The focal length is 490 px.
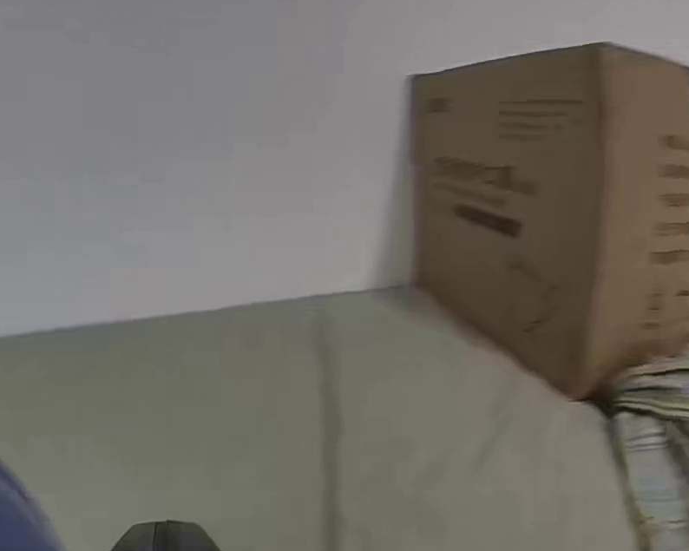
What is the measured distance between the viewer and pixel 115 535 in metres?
0.42

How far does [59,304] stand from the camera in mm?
982

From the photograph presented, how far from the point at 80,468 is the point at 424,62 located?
110.0 cm

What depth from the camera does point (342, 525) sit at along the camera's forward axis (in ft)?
1.53

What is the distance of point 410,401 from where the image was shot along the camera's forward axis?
707 millimetres

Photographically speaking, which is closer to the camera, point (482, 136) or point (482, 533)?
point (482, 533)

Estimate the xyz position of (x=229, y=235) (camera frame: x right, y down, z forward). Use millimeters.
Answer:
(-253, -91, 1082)

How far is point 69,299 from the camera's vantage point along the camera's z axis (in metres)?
0.99

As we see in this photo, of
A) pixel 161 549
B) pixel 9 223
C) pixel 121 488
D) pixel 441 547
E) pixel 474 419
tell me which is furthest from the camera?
pixel 9 223

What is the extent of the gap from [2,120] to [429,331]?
3.259 feet

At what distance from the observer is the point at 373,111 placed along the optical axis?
3.690 ft

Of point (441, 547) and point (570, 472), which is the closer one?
point (441, 547)

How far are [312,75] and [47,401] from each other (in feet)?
2.84

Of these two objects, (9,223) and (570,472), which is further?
(9,223)

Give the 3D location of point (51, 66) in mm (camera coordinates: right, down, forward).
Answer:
(-580, -470, 861)

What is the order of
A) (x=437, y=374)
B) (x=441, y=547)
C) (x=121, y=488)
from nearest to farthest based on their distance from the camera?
(x=441, y=547), (x=121, y=488), (x=437, y=374)

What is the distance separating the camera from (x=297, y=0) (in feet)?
3.29

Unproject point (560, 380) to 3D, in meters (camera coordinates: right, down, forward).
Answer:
(0.351, 0.151, 0.746)

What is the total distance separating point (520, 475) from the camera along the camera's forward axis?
54.5 centimetres

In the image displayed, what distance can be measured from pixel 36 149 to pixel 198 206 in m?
0.38

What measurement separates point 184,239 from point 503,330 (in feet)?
2.26

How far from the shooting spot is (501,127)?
0.84 meters

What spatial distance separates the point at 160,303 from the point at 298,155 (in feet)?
1.51
